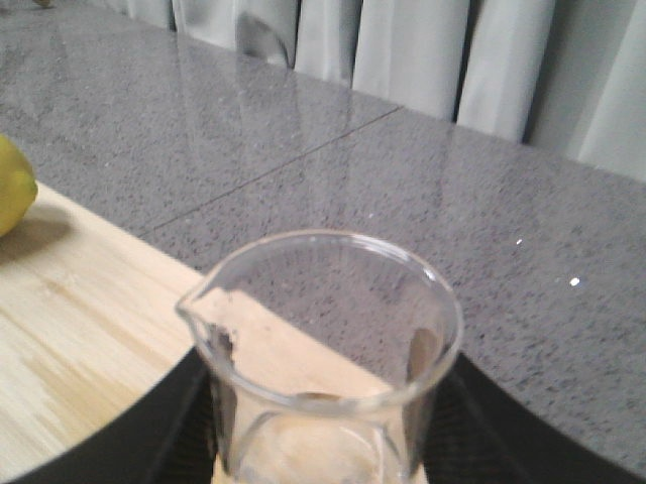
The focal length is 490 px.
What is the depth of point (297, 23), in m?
0.557
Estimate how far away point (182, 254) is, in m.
0.286
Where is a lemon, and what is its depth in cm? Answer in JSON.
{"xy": [18, 189], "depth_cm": 23.7}
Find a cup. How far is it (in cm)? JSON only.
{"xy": [306, 345], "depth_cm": 15.2}
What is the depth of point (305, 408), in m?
0.076
